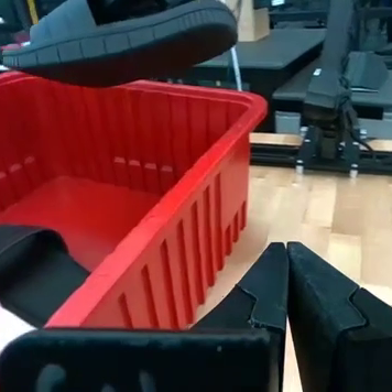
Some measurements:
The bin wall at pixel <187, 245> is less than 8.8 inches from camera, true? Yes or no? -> no
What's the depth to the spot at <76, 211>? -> That's 25.7 inches.
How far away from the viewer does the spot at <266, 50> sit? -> Close to 46.7 inches.
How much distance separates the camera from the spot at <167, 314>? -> Somewhere near 13.8 inches.
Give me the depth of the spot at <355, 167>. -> 26.5 inches or so.
